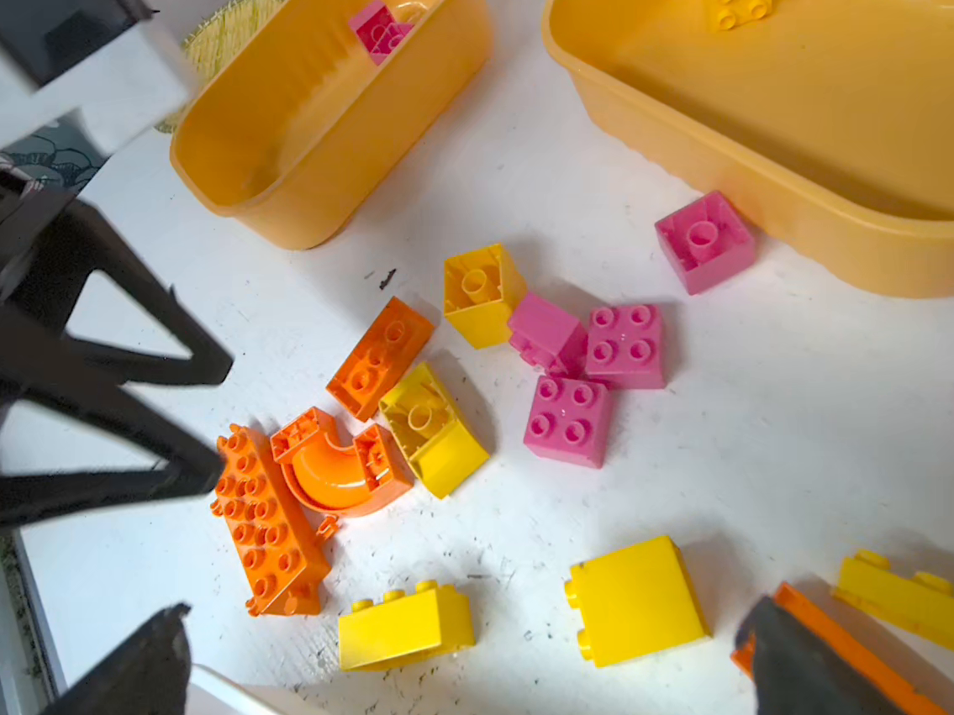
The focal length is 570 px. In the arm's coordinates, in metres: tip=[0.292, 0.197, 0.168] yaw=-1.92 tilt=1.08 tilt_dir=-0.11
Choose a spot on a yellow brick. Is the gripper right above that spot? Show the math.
Yellow brick: at (634, 599)
Going straight down, the gripper lands at: (619, 663)
Offset right in the image: about 0.008 m
Offset up in the image: about 0.018 m
Image right, in the arm's axes = (cos(yaw), sin(yaw)) = (cos(-1.92), sin(-1.92)) = (-0.342, -0.940)
Image up, in the arm's axes = (-sin(yaw), cos(yaw)) = (0.940, -0.342)
Move = offset right * image right + offset up * image up = 0.008 * (-0.342, -0.940) + 0.018 * (0.940, -0.342) = (0.014, -0.014) m
New position = tip + move = (0.292, 0.197) + (0.014, -0.014) = (0.306, 0.183) m
Length of the move = sqrt(0.014^2 + (-0.014)^2) = 0.01980 m
Lined up (within 0.02 m)? 0.01980 < 0.02, so yes
